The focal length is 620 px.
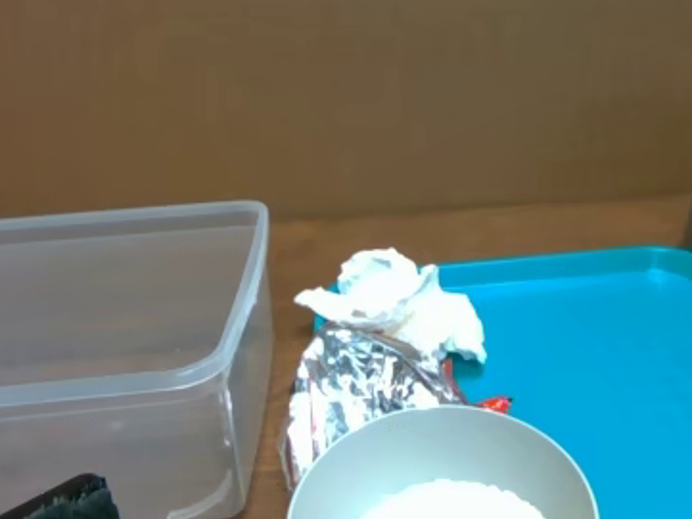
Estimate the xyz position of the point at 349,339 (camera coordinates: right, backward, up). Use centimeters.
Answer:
(0.3, -34.1, -4.4)

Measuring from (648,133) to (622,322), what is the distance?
0.844ft

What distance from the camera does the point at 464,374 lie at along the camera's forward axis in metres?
0.382

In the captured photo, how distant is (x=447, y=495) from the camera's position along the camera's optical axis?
0.285 m

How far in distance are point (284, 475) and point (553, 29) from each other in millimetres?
445

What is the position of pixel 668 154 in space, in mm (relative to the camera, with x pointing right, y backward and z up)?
(317, -586, 104)

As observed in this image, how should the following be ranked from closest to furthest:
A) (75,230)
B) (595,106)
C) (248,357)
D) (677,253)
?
(248,357)
(75,230)
(677,253)
(595,106)

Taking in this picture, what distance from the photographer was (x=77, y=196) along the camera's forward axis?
0.650 metres

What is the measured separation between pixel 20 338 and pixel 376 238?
292mm

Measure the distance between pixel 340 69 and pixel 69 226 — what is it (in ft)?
0.913

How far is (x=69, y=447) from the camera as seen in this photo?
10.73 inches

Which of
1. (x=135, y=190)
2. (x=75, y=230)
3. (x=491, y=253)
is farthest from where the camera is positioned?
(x=135, y=190)

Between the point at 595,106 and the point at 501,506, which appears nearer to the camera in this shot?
the point at 501,506

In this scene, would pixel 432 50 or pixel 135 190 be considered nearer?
pixel 432 50

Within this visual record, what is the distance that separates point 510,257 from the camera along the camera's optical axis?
52.2cm

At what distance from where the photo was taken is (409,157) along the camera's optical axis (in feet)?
1.984

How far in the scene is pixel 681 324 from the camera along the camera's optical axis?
40.3cm

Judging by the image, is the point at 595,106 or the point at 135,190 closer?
the point at 595,106

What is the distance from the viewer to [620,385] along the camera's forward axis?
1.165 ft

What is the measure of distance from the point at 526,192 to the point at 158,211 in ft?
1.188

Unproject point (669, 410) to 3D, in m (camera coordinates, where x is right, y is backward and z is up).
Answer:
(0.184, -0.332, -0.086)

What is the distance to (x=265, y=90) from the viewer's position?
23.14 inches

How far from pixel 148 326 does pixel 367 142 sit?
274mm
